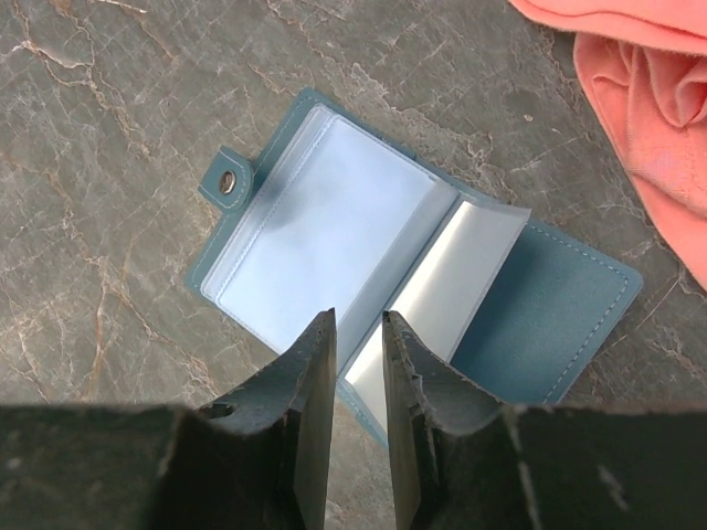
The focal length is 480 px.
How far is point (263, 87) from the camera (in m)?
0.214
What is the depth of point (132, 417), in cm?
3.3
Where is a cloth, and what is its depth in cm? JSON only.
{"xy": [705, 72], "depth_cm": 15.2}
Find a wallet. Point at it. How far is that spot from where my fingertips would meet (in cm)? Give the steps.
Where the fingertips would meet: at (358, 320), depth: about 15.0 cm
Wallet: at (354, 232), depth: about 19.5 cm
Forward = object depth - fingertip depth = 19.5 - 15.0 = 4.5 cm
Right of the fingertips: about -0.2 cm
Down from the fingertips: about -3.1 cm
Straight-line distance = sqrt(forward^2 + right^2 + down^2) = sqrt(4.5^2 + (-0.2)^2 + (-3.1)^2) = 5.5 cm
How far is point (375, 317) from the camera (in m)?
0.196
